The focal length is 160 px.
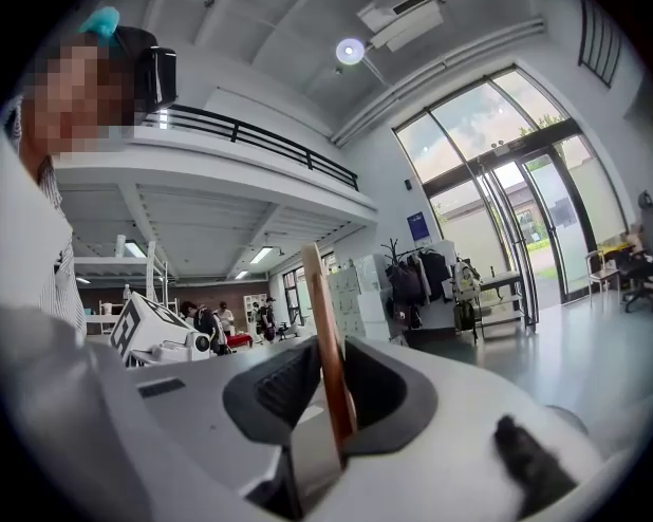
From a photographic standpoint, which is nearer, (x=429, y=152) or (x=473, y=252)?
(x=473, y=252)

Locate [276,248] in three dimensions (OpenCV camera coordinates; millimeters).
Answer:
(-1129, -271, 3498)

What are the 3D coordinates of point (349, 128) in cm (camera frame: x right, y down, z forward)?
(51.5, -317.7, 312.6)

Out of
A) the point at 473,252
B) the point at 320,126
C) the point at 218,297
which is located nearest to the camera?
the point at 473,252

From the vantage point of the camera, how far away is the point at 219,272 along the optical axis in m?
5.171

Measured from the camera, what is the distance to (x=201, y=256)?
3.530 metres

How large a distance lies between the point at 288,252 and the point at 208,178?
3.606m

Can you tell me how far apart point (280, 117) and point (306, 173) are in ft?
6.498

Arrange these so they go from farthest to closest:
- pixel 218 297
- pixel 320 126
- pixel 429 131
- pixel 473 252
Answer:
pixel 218 297 > pixel 320 126 > pixel 429 131 > pixel 473 252

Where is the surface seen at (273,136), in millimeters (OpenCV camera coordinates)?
(-864, -1962, 2085)

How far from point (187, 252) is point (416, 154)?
5.527 meters

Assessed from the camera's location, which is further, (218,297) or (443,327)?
(218,297)

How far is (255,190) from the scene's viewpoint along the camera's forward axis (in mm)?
1595

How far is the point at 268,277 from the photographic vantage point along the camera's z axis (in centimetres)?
594.0

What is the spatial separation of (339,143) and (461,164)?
2.833 m

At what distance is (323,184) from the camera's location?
2.158 meters

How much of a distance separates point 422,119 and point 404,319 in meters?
4.048

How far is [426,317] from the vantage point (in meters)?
2.334

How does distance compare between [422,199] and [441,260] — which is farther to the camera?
[422,199]

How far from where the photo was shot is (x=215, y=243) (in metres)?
3.087

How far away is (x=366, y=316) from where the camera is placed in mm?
2680

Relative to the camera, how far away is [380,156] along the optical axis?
2.966 meters

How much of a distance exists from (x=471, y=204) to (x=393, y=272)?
74.01 inches
